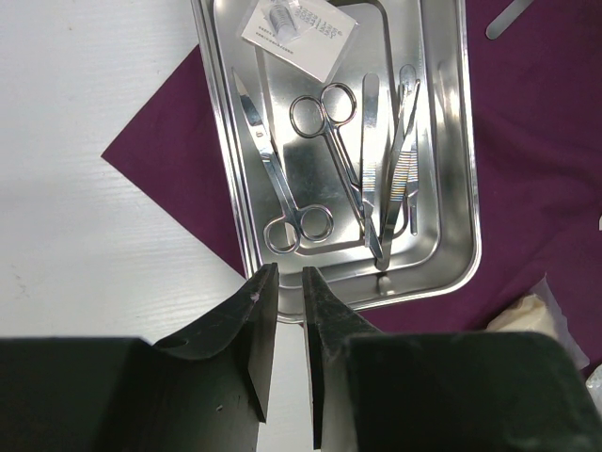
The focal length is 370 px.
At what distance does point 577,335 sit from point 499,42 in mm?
253

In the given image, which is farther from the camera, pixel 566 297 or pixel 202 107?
pixel 566 297

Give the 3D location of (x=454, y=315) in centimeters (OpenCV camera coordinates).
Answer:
(12.4, 6.9, 30.0)

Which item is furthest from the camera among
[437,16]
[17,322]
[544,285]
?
[544,285]

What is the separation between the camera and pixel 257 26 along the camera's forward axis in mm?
246

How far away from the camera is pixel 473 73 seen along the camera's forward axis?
0.272m

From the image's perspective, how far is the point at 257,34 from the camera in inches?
9.73

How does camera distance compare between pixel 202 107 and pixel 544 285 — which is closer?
pixel 202 107

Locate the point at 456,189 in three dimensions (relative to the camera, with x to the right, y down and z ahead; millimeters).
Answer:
(108, -29, 258)

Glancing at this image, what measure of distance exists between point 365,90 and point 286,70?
0.058 meters

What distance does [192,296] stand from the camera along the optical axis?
0.916ft

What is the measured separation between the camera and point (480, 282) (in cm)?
29.9

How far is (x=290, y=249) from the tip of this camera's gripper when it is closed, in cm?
12.9

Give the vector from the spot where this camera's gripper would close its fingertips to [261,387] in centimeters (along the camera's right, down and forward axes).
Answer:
(-0.5, 2.4, -5.4)

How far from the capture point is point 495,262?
0.975 ft

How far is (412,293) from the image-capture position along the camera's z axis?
25.3cm

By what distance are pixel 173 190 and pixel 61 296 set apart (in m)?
0.115

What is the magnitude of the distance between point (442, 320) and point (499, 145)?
14.5 cm

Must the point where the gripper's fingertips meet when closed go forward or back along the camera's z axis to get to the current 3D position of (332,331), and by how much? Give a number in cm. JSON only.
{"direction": "back", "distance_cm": 6.8}

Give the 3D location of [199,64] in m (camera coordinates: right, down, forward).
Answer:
(-0.071, -0.114, 0.250)

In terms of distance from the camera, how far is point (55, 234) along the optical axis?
0.854 ft

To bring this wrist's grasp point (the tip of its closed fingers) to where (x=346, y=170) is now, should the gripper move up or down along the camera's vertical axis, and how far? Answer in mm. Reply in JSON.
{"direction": "up", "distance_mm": 61}

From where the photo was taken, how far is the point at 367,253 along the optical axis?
285 mm

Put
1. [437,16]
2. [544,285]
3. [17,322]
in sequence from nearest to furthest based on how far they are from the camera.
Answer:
[437,16]
[17,322]
[544,285]

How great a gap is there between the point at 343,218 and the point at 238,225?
88 mm

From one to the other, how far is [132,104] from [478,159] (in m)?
0.256
